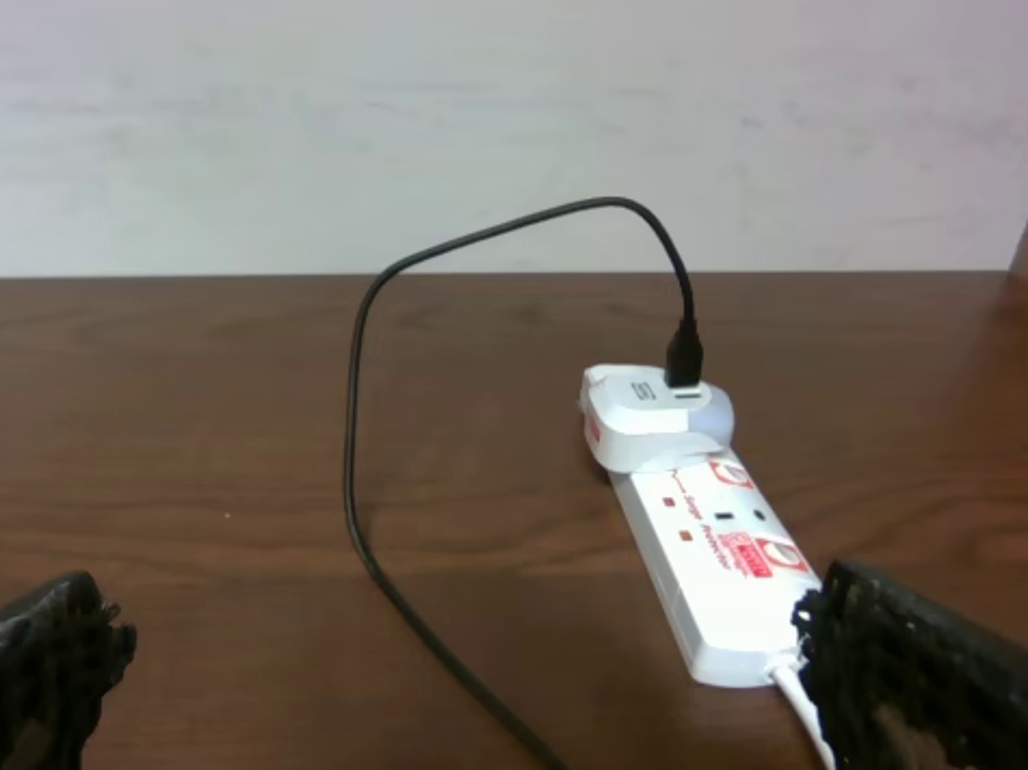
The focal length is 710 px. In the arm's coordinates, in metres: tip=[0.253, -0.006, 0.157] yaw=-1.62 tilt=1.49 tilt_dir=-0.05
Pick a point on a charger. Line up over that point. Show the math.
Charger: pixel (351, 427)
Spot straight below the gripper: below the image
Gap right in the image ≈ -0.057 m
Gap up in the image ≈ 0.275 m
Image right, in the arm's axes = (cos(yaw), sin(yaw)) = (cos(-1.62), sin(-1.62)) = (-0.049, -0.999)
Image up, in the arm's axes = (-sin(yaw), cos(yaw)) = (0.999, -0.049)
Move = gap right × image right + gap up × image up = -0.057 × (-0.049, -0.999) + 0.275 × (0.999, -0.049) = (0.278, 0.043) m
Goal = tip + move = (0.253, -0.006) + (0.278, 0.043) = (0.531, 0.037) m
Distance to move = √(0.278² + 0.043²) = 0.281 m
Already lined up (within 0.02 m)? 0.281 ≥ 0.02, so no
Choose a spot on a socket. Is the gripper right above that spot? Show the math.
Socket: pixel (713, 541)
Spot straight below the gripper: below the image
Gap right in the image ≈ 0.113 m
Gap up in the image ≈ 0.163 m
Image right, in the arm's axes = (cos(yaw), sin(yaw)) = (cos(-1.62), sin(-1.62)) = (-0.049, -0.999)
Image up, in the arm's axes = (-sin(yaw), cos(yaw)) = (0.999, -0.049)
Move = gap right × image right + gap up × image up = 0.113 × (-0.049, -0.999) + 0.163 × (0.999, -0.049) = (0.157, -0.121) m
Goal = tip + move = (0.253, -0.006) + (0.157, -0.121) = (0.410, -0.127) m
Distance to move = √(0.157² + (-0.121)²) = 0.198 m
Lined up (within 0.02 m)? 0.198 ≥ 0.02, so no
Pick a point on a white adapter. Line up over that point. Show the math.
White adapter: pixel (648, 414)
Spot straight below the gripper: below the image
Gap right in the image ≈ 0.095 m
Gap up in the image ≈ 0.221 m
Image right, in the arm's axes = (cos(yaw), sin(yaw)) = (cos(-1.62), sin(-1.62)) = (-0.049, -0.999)
Image up, in the arm's axes = (-sin(yaw), cos(yaw)) = (0.999, -0.049)
Move = gap right × image right + gap up × image up = 0.095 × (-0.049, -0.999) + 0.221 × (0.999, -0.049) = (0.216, -0.106) m
Goal = tip + move = (0.253, -0.006) + (0.216, -0.106) = (0.469, -0.112) m
Distance to move = √(0.216² + (-0.106)²) = 0.241 m
Already lined up (within 0.02 m)? 0.241 ≥ 0.02, so no
